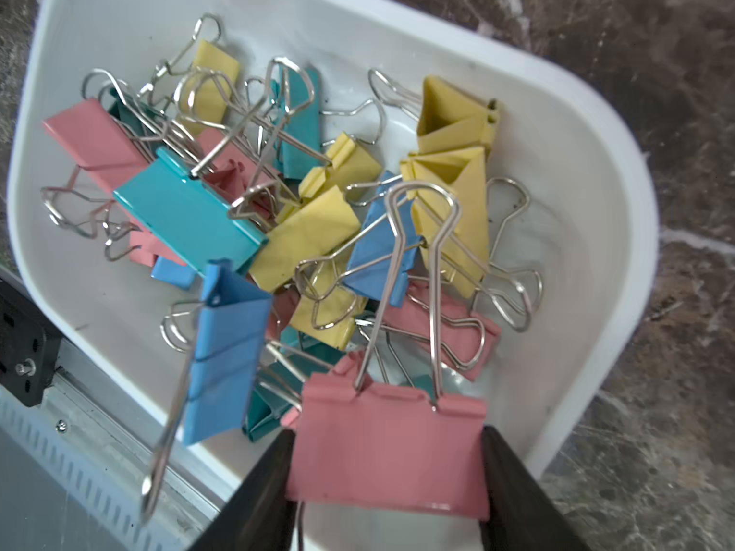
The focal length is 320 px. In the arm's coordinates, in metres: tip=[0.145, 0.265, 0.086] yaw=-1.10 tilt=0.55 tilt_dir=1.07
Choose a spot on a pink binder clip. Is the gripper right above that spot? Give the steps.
Pink binder clip: pixel (389, 464)
Spot straight below the gripper: (384, 447)
Offset right in the image: about 0.006 m
Offset up in the image: about 0.005 m (measured parallel to the ground, though from here the point appears below the landing spot)
Image right, in the arm's axes = (cos(yaw), sin(yaw)) = (cos(-1.10), sin(-1.10)) = (0.454, -0.891)
Image up, in the arm's axes = (-sin(yaw), cos(yaw)) = (0.891, 0.454)
Move = offset right * image right + offset up * image up = 0.006 * (0.454, -0.891) + 0.005 * (0.891, 0.454) = (0.007, -0.003) m
Goal = tip + move = (0.145, 0.265) + (0.007, -0.003) = (0.152, 0.262) m
Distance to move = sqrt(0.007^2 + (-0.003)^2) = 0.008 m
Lined up (within 0.02 m)? 0.008 < 0.02, so yes
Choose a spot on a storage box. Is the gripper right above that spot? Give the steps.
Storage box: pixel (613, 184)
Spot straight below the gripper: (384, 447)
Offset right in the image: about 0.058 m
Offset up in the image: about 0.070 m
Image right, in the arm's axes = (cos(yaw), sin(yaw)) = (cos(-1.10), sin(-1.10)) = (0.454, -0.891)
Image up, in the arm's axes = (-sin(yaw), cos(yaw)) = (0.891, 0.454)
Move = offset right * image right + offset up * image up = 0.058 * (0.454, -0.891) + 0.070 * (0.891, 0.454) = (0.089, -0.020) m
Goal = tip + move = (0.145, 0.265) + (0.089, -0.020) = (0.234, 0.245) m
Distance to move = sqrt(0.089^2 + (-0.020)^2) = 0.091 m
Lined up (within 0.02 m)? 0.091 >= 0.02, so no
